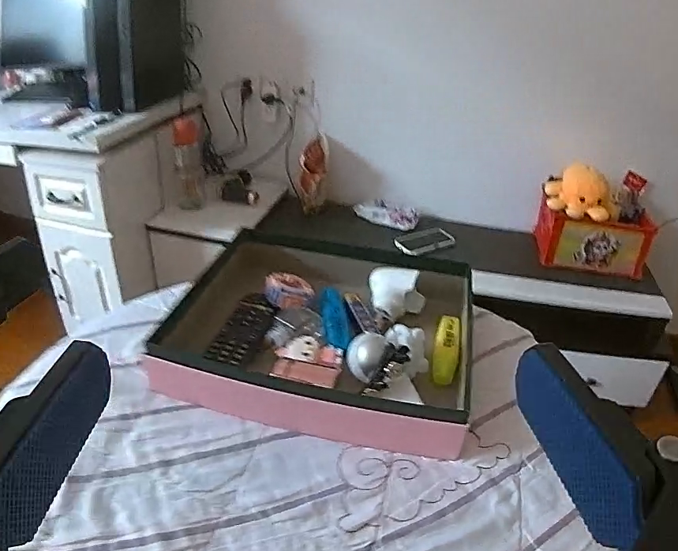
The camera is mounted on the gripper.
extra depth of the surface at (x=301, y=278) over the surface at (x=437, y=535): 272 millimetres
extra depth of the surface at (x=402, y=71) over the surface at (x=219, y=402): 867 millimetres
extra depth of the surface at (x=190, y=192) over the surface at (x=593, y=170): 176 millimetres
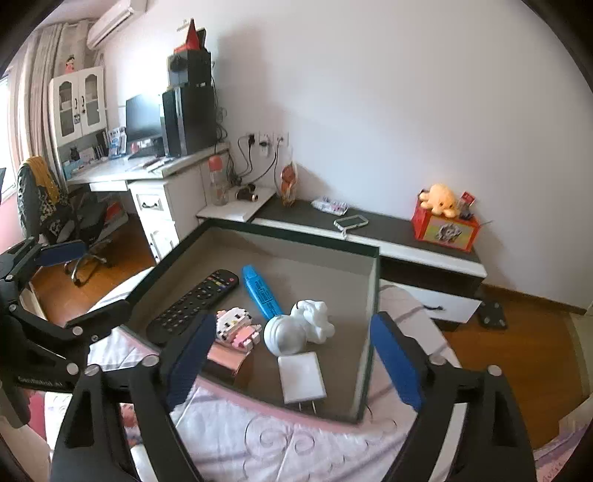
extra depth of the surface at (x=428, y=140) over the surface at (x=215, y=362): 680 millimetres
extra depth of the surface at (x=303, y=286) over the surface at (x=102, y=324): 217 millimetres
